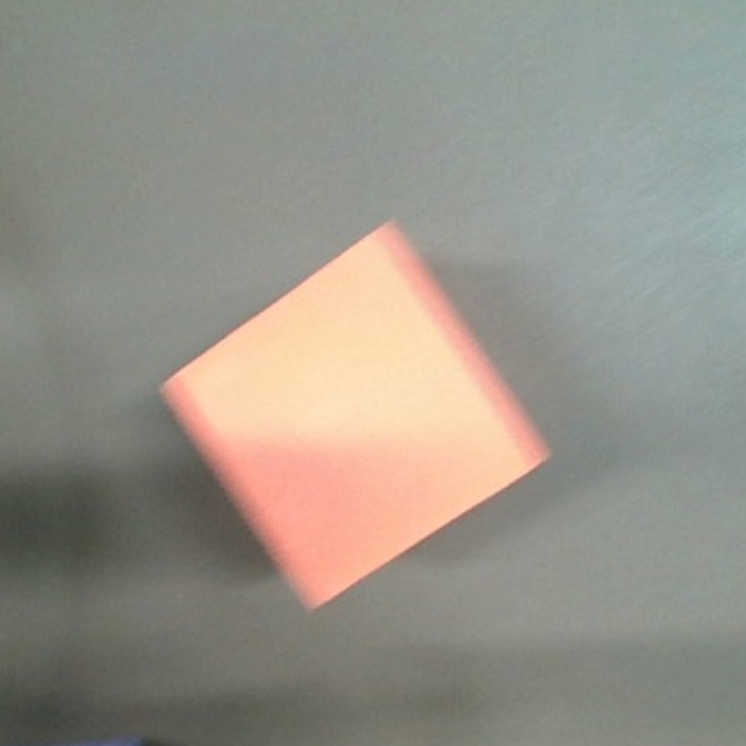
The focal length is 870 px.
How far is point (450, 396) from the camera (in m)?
0.187
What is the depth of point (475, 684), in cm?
25.5
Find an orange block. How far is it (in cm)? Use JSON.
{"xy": [351, 414], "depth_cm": 19.1}
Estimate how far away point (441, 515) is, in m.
0.191
